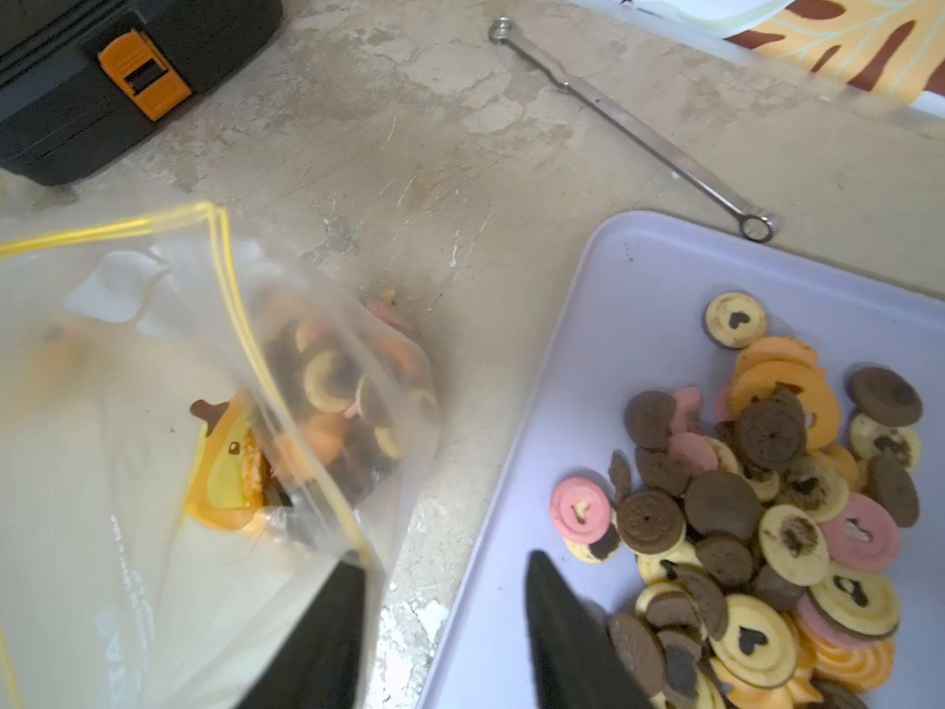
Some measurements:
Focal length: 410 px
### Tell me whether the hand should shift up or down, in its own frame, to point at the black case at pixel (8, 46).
up

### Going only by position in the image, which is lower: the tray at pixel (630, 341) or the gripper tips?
the gripper tips

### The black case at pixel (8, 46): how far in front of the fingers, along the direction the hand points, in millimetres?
267 millimetres

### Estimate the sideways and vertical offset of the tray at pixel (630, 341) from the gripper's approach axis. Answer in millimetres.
right 109 millimetres, down 20 millimetres

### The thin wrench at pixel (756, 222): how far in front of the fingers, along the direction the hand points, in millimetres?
187 millimetres

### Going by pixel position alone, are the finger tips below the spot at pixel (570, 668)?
no

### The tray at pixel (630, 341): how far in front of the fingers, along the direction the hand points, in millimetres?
155 millimetres

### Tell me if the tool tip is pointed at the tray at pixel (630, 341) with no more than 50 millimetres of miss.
no

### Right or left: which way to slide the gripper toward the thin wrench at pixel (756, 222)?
right

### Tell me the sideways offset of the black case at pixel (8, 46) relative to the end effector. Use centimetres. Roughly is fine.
left 30 centimetres

